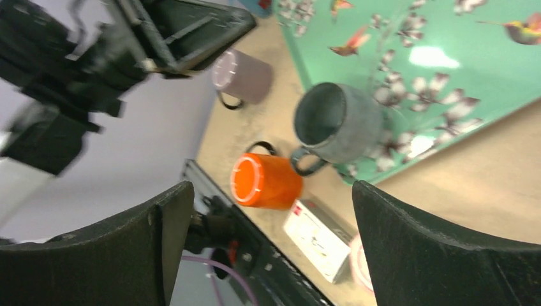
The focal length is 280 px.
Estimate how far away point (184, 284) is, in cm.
67.9
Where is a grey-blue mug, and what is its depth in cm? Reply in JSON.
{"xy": [340, 133], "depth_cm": 30.0}
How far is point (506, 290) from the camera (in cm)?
5.5
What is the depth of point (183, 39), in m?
0.246
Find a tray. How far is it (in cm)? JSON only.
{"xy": [444, 64], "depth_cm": 31.0}
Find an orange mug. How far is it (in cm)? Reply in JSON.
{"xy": [265, 180], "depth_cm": 40.4}
